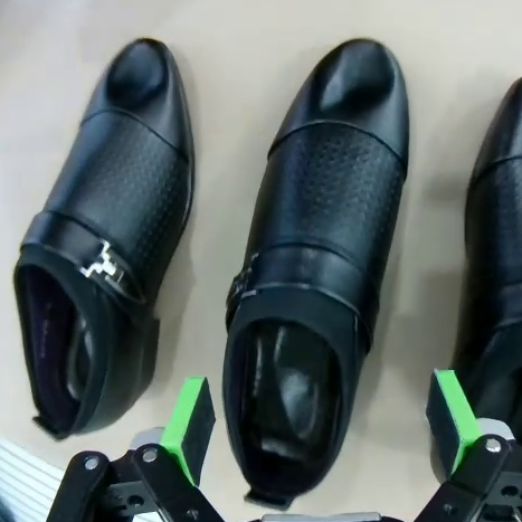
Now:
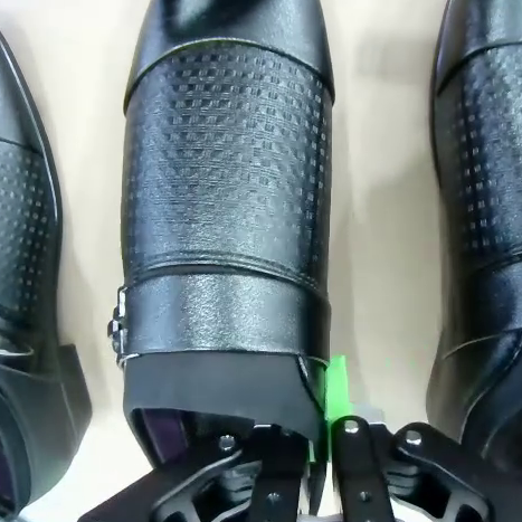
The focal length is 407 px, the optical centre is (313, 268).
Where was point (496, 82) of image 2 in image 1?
[511, 180]
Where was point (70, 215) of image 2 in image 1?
[196, 214]
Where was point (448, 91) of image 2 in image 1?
[480, 185]
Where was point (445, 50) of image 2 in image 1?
[483, 157]
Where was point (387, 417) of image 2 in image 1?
[398, 429]
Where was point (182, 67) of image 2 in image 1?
[320, 134]
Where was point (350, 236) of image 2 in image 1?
[399, 275]
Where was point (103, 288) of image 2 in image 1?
[203, 277]
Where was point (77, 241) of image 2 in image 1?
[194, 236]
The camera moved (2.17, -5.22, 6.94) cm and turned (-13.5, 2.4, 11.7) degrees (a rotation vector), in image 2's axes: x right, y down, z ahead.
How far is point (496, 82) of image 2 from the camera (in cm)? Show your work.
Match in image 1: (511, 180)
Lens distortion: too large to triangulate
Estimated depth ≈ 12.2 cm
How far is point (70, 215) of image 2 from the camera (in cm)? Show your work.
Match in image 1: (196, 214)
Lens distortion: too large to triangulate
Estimated depth ≈ 18.4 cm
